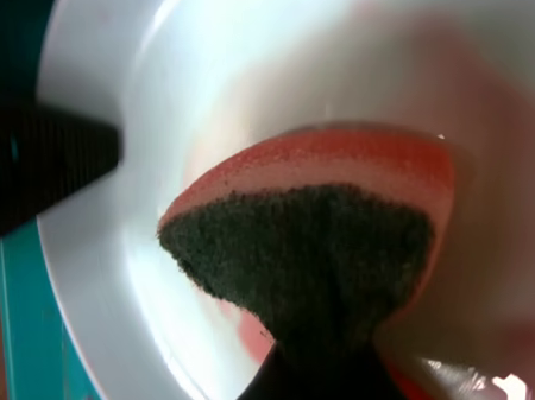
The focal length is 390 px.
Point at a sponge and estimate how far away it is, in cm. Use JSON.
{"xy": [300, 232], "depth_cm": 6.8}
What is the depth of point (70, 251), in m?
0.131
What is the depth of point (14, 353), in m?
0.158
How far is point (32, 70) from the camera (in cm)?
12.5
